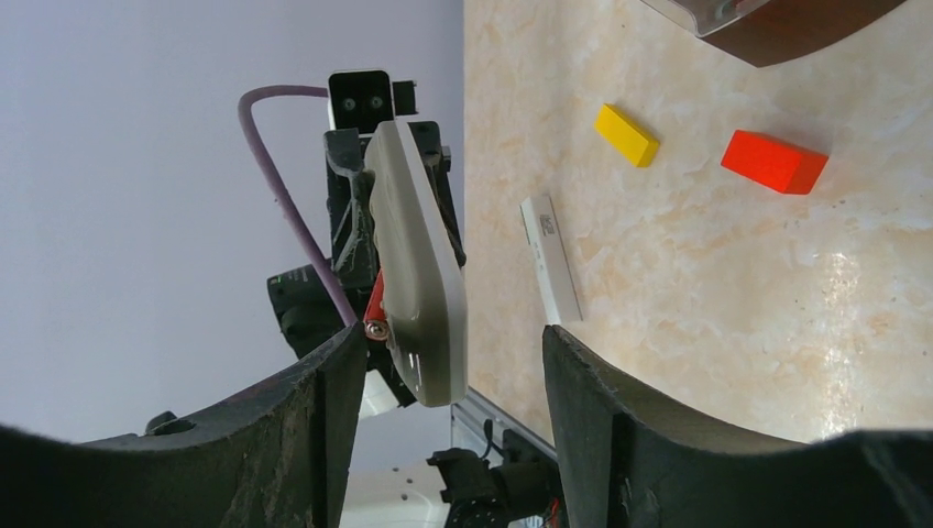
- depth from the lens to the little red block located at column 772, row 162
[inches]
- 11.4 in.
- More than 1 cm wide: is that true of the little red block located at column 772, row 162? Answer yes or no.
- Yes.
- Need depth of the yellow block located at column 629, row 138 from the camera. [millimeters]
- 418 mm.
